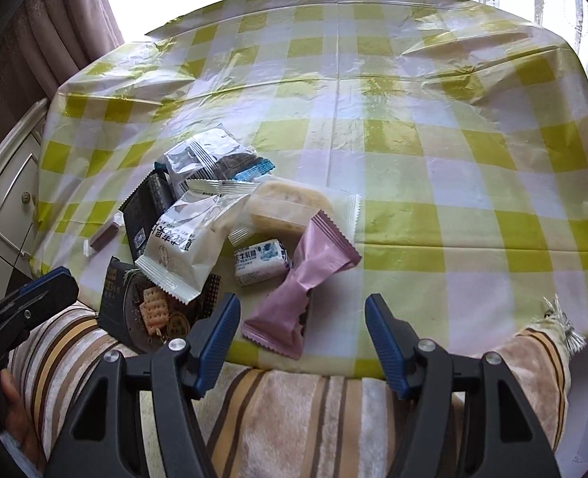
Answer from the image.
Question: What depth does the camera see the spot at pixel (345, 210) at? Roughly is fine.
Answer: Roughly 0.17 metres

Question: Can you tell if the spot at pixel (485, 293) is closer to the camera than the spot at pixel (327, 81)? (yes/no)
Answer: Yes

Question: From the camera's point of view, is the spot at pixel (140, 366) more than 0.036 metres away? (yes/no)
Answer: Yes

